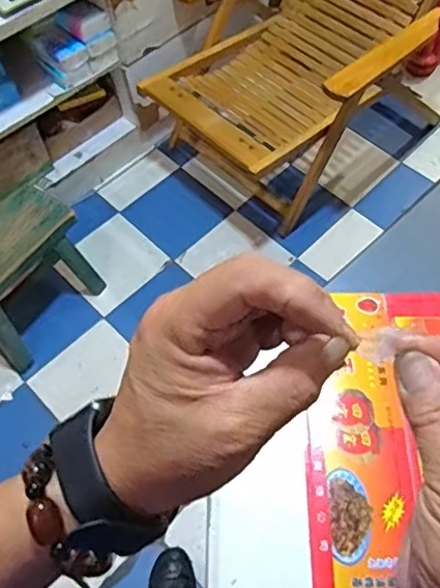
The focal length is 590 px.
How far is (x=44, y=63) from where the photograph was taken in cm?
144.8

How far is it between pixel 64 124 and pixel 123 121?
0.652 feet

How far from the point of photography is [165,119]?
179.6cm

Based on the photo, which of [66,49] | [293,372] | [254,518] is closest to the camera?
[293,372]

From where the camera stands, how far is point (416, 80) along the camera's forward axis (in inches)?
76.97

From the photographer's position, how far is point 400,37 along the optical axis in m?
1.36

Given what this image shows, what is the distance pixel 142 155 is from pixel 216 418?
66.58 inches

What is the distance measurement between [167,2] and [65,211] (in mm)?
620

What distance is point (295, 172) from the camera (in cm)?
181.0

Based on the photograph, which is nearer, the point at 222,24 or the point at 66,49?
the point at 66,49

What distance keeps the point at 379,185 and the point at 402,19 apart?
0.48 m

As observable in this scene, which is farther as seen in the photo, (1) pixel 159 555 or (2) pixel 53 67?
(2) pixel 53 67

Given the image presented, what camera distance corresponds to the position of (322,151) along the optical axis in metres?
1.51

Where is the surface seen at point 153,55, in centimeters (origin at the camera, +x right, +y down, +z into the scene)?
(-18.4, -66.4, 162.2)

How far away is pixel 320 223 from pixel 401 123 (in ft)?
1.59

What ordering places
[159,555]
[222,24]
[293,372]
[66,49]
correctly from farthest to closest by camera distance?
[222,24], [66,49], [159,555], [293,372]

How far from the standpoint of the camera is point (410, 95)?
1598 mm

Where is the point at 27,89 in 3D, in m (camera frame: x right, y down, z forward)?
(-0.476, -0.508, 1.472)

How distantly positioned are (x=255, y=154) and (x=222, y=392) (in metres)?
1.24

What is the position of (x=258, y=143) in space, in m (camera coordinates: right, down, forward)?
(0.096, -0.374, 1.449)

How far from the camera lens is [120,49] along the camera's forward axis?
1.54m

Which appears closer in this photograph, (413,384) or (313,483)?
(413,384)

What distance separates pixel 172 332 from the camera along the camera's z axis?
0.746 feet
